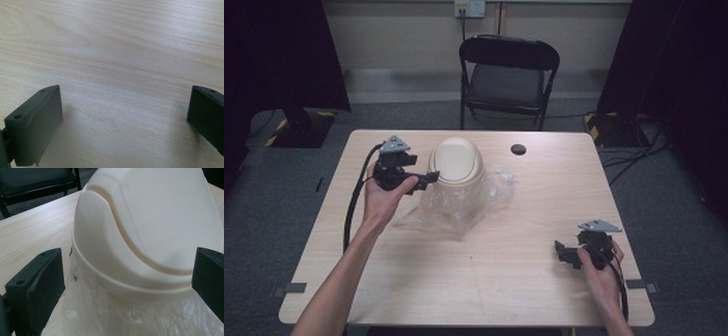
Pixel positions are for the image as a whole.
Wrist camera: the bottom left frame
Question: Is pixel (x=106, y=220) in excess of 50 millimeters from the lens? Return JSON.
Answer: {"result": true}

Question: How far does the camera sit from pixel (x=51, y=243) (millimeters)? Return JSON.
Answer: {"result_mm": 322}

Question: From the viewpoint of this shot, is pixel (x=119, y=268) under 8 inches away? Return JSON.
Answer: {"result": true}

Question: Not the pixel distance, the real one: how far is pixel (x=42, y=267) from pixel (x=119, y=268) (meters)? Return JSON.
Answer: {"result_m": 0.055}

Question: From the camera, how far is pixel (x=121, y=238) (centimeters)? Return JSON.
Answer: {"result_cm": 11.6}

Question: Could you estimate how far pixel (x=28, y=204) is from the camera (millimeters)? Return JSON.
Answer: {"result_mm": 1332}

